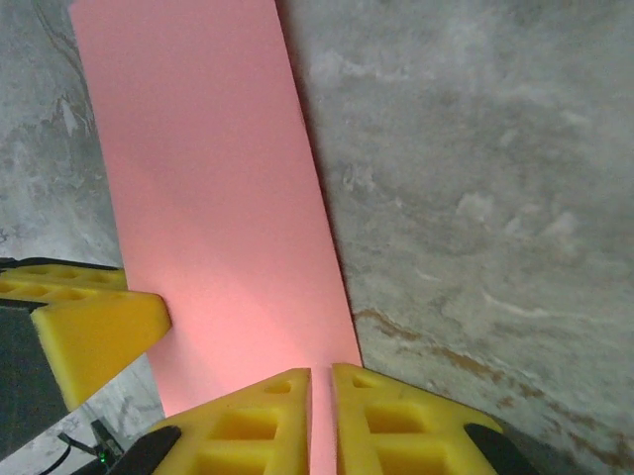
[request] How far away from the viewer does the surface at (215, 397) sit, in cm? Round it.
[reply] 14 cm
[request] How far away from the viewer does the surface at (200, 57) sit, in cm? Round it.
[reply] 10 cm
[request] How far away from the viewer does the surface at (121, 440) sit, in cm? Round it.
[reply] 41 cm
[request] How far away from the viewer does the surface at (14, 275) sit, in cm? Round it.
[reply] 14 cm
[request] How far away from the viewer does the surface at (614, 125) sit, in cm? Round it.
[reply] 4 cm
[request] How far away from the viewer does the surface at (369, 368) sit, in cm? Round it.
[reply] 9 cm
